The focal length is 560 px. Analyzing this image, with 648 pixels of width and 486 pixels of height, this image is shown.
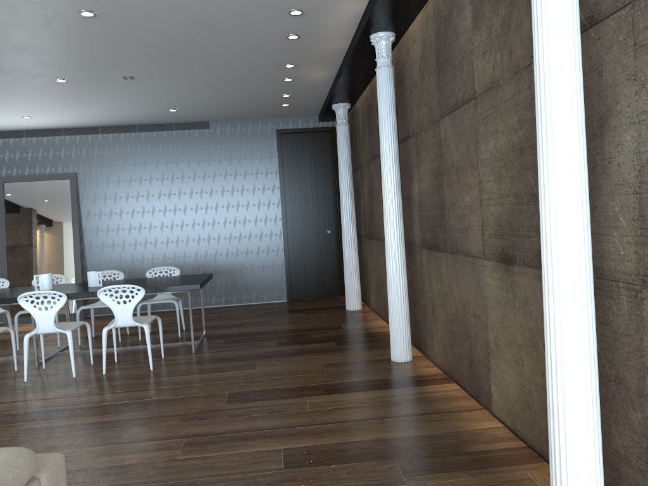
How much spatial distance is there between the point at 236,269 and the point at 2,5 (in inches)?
220

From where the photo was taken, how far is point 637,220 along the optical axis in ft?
6.63

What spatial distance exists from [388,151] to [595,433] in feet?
10.7

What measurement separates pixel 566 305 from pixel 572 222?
30 centimetres

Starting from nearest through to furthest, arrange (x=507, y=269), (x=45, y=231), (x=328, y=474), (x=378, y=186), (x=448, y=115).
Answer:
1. (x=328, y=474)
2. (x=507, y=269)
3. (x=448, y=115)
4. (x=378, y=186)
5. (x=45, y=231)

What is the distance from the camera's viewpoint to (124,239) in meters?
8.95

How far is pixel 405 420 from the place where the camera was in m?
3.58

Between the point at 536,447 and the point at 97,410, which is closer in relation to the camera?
the point at 536,447

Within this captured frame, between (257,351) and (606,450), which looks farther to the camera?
(257,351)

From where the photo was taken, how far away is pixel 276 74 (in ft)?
21.1

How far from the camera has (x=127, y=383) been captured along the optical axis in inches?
191

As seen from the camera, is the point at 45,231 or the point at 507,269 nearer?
the point at 507,269

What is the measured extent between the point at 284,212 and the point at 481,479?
6.79 metres

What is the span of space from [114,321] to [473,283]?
3535mm

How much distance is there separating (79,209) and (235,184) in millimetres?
2482

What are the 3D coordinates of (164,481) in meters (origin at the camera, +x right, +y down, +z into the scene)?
(-0.83, 1.25, 2.93)

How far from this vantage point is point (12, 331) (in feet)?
18.2

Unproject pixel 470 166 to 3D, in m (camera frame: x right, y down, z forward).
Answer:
(0.95, -0.50, 3.65)

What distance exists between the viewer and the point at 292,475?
9.54 ft

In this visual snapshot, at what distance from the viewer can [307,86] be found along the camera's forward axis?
709 cm

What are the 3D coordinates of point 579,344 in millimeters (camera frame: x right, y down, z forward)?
(922, 367, 2026)

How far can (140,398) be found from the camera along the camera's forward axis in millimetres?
4414

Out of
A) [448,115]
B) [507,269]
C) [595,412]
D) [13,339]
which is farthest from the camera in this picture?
[13,339]
